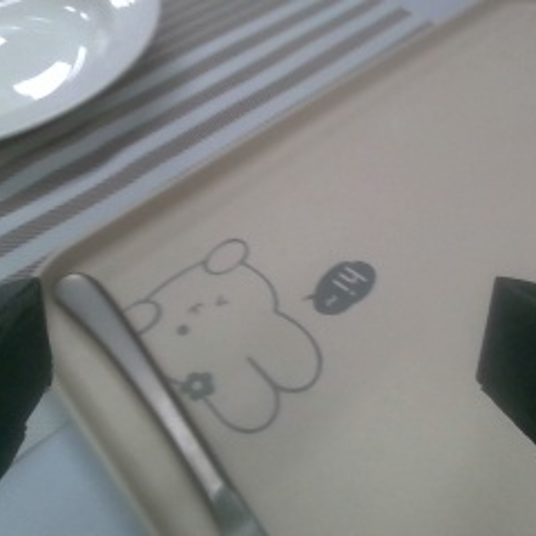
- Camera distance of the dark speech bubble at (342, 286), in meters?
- I'd say 0.201 m.
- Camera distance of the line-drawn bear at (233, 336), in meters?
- I'd say 0.190 m.
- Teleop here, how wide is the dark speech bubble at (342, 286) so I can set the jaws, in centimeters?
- Close to 1.7 cm.
